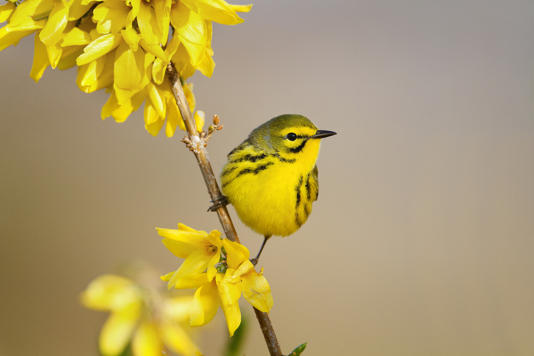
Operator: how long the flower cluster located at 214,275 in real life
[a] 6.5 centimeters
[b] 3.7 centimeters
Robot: [a] 6.5 centimeters
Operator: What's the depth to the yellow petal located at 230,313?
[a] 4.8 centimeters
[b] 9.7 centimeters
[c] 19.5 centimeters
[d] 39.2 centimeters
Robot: [c] 19.5 centimeters
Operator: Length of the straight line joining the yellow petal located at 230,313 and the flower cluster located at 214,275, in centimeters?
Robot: 1.9 centimeters
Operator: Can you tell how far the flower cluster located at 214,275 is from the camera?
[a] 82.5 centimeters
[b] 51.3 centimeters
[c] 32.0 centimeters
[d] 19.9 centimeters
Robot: [d] 19.9 centimeters
